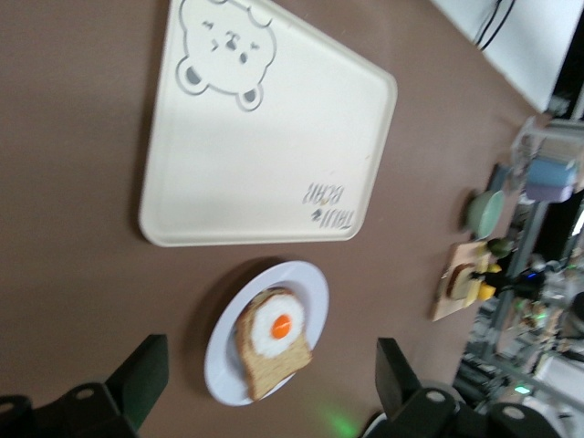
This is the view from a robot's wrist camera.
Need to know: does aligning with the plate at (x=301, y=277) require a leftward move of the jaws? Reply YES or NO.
NO
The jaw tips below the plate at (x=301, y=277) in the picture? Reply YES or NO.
YES
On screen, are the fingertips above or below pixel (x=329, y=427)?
above
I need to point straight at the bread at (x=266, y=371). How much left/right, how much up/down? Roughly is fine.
1in to the left / 7in down
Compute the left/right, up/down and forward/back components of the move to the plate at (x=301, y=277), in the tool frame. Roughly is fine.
1in to the right / 2in down / 13in forward
